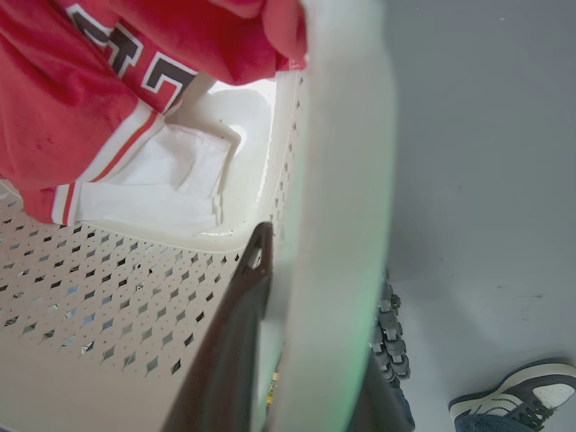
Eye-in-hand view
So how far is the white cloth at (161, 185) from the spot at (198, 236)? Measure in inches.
Straight line: 2.4 in.
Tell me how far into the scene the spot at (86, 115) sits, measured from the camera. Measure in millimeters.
Estimated at 186 mm.
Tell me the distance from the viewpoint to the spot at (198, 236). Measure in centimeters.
It's about 28.6 cm away.
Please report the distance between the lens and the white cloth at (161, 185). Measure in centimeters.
I'd estimate 25.3 cm.
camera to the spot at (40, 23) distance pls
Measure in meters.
Roughly 0.163 m from the viewpoint.
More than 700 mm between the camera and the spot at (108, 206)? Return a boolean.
False
